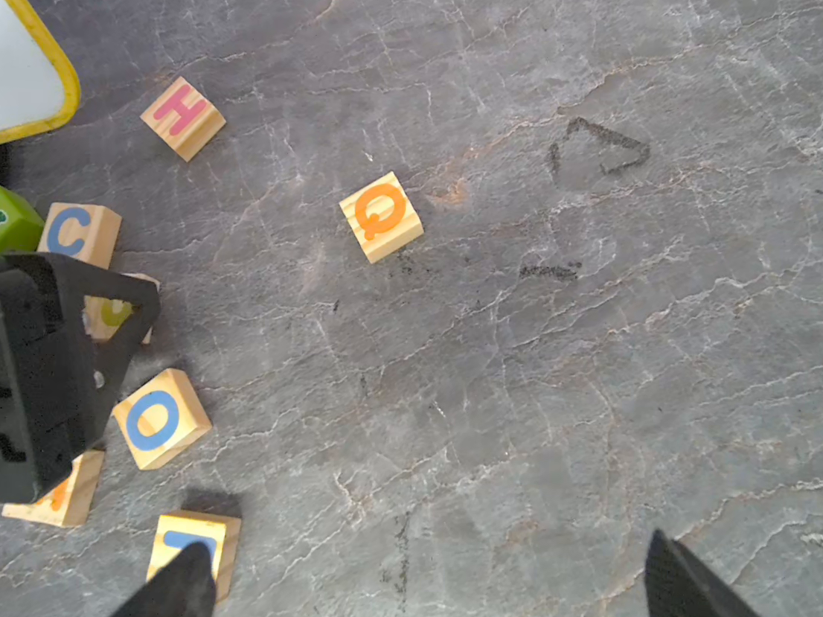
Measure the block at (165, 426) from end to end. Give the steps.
Physical span ≈ 3.2 cm
Edge pixels: (139, 389), (183, 450)
Span in pixels = √((183 − 139)² + (450 − 389)²) = 75 px
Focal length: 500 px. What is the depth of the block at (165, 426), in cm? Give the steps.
Depth = focal length × physical span ÷ span in pixels = 500 × 3.2 ÷ 75 = 21.3 cm
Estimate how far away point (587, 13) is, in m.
0.275
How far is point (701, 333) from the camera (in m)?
0.224
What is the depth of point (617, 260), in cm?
23.6
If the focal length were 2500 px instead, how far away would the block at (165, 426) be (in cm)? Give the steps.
Depth = focal length × physical span ÷ span in pixels = 2500 × 3.2 ÷ 75 = 106.7 cm
